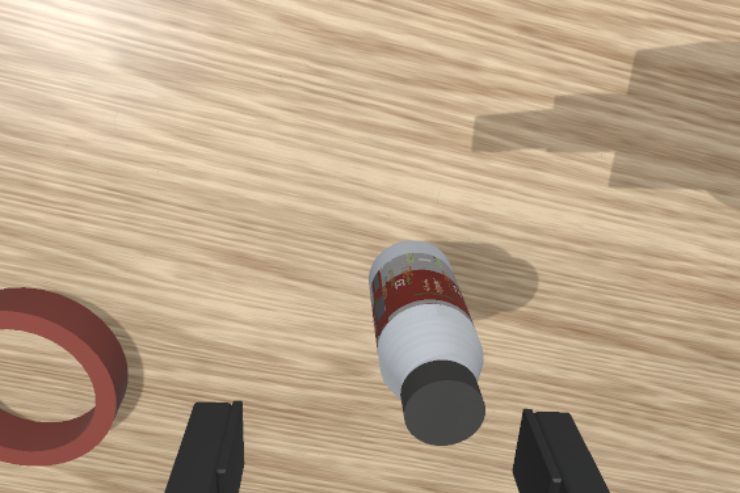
How far must the jaws travel forward to reach the level of the roll of tape at pixel column 7, row 428?
A) 43.1cm B) 19.6cm
Answer: B) 19.6cm
How far to the side of the end effector does the roll of tape at pixel column 7, row 428 lie?
A) left: 19.1cm B) right: 19.1cm
Answer: A) left: 19.1cm
As the gripper's camera sees it, which way, up or down, to aim at the point at column 484, row 483?
A) down B) up
Answer: A) down
Looking at the gripper, is the bottle at pixel column 427, row 342 off to its left or its right?
A) left B) right
Answer: B) right
Need depth of the bottle at pixel column 427, row 342 from the camera.
A) 25.9cm B) 36.4cm C) 18.4cm
Answer: A) 25.9cm
How much further along its pointing direction must the tool tip go to reach the level of the point at column 484, row 483?
A) 8.8cm B) 33.6cm C) 13.8cm D) 21.5cm
Answer: D) 21.5cm
The gripper needs to line up with the point at column 484, row 483; what side-to-side move does that take?
A) right: 7.9cm B) left: 7.9cm
Answer: A) right: 7.9cm
